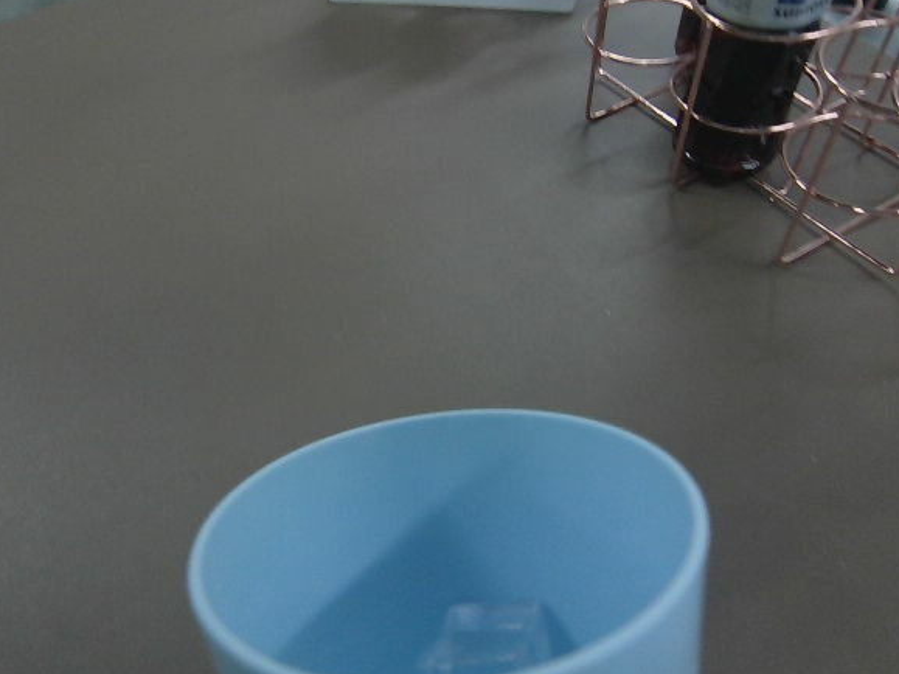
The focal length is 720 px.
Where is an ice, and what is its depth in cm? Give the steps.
Pixel: (485, 640)
Endpoints: (430, 646), (547, 630)
Size in pixels = √((547 − 430)² + (646 − 630)²) = 118 px
Real size ≈ 3.0 cm
Depth = focal length × real size / size in pixels = 720 × 3.0 / 118 = 18.3 cm
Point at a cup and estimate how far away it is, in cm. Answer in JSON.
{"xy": [506, 525], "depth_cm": 18.5}
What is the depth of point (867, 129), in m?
0.47
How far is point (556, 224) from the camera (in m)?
0.46
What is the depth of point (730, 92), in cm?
42.0
